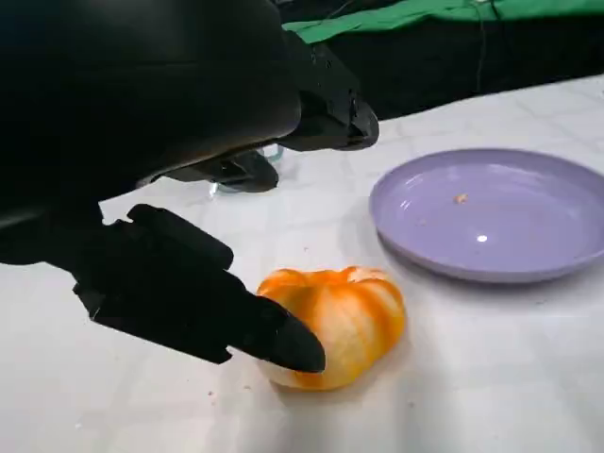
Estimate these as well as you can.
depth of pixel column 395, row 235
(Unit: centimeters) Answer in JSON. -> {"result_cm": 32.5}
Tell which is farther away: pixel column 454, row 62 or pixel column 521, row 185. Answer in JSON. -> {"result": "pixel column 454, row 62"}
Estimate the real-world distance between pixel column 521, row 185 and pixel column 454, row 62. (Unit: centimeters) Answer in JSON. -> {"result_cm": 57.0}
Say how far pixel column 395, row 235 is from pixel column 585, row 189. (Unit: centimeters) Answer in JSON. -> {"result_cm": 16.5}
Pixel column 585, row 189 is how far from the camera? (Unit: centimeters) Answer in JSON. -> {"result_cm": 31.2}
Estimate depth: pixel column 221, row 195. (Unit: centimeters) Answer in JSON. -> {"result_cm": 46.3}
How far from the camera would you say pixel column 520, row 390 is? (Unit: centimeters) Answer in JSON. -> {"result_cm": 20.4}
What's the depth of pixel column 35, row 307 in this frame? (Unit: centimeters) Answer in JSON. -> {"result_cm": 34.0}
